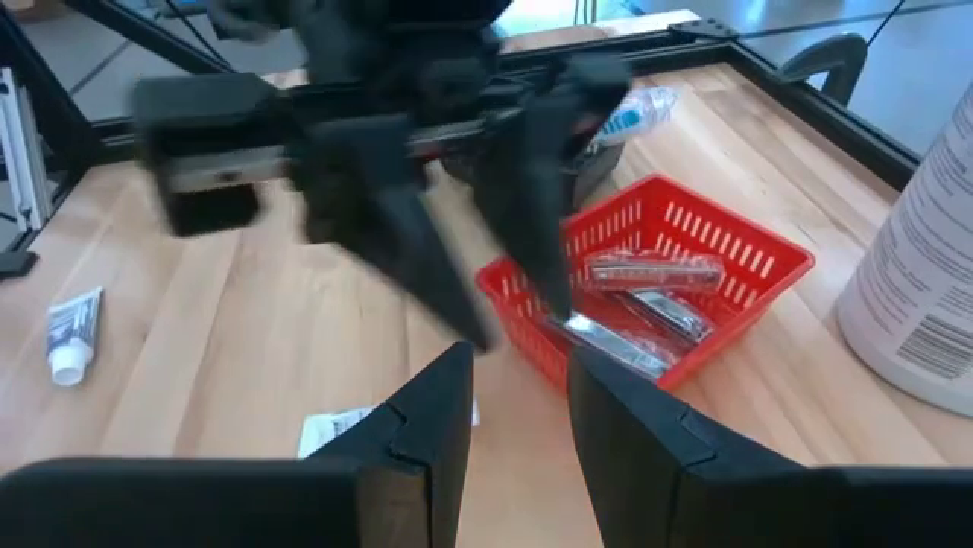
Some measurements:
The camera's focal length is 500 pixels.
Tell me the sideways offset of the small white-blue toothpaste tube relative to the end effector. left: 29.9 centimetres
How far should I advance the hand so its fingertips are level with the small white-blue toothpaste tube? about 21.5 centimetres
